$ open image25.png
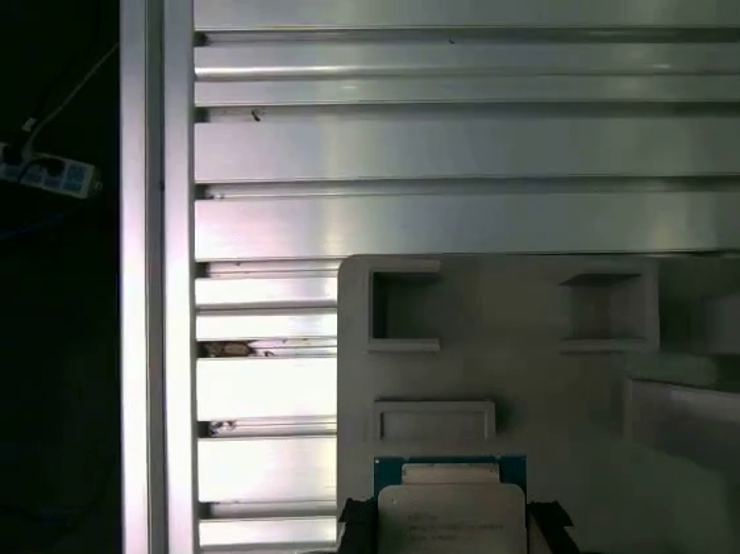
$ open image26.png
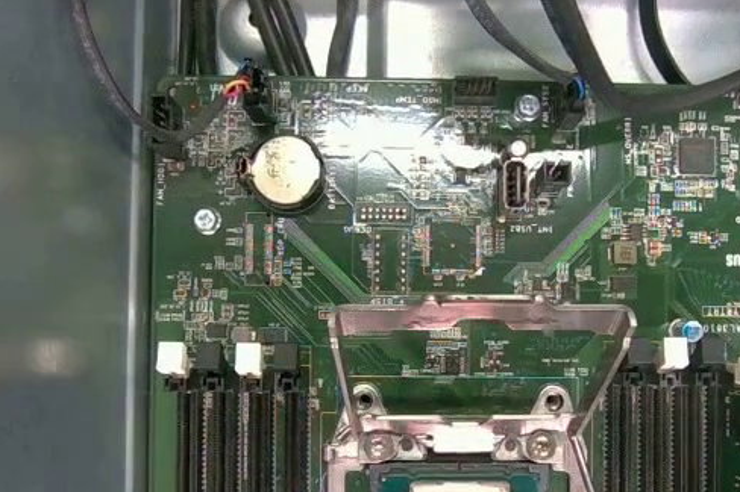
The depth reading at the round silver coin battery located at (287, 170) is 17.2 cm.
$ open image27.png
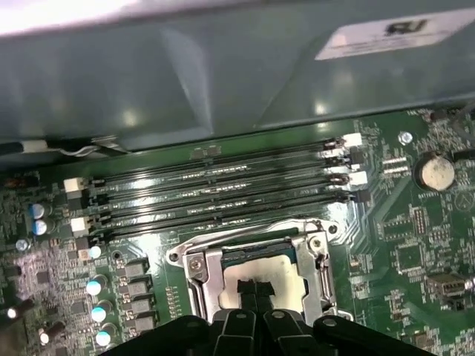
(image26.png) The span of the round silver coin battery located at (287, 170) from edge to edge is 2.4 cm.
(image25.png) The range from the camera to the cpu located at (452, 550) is 14.2 cm.
